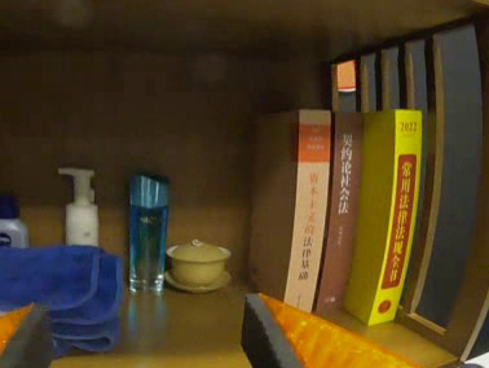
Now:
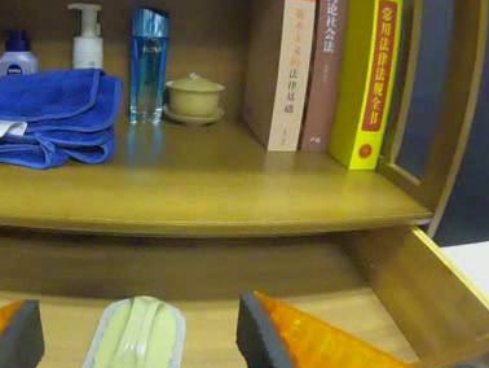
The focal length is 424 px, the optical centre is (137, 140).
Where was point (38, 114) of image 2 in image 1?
[35, 305]
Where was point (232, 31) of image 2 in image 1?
[235, 188]
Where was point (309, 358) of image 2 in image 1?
on the gripper
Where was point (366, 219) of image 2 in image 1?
out of view
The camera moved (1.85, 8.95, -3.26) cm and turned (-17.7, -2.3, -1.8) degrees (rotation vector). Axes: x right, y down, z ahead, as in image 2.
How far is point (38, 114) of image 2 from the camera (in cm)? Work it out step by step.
Match in image 1: (35, 305)
Lens distortion: too large to triangulate
Depth by eye ≈ 43.6 cm
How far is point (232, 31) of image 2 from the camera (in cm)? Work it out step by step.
Match in image 1: (235, 188)
Lens distortion: too large to triangulate
Depth by eye ≈ 62.2 cm
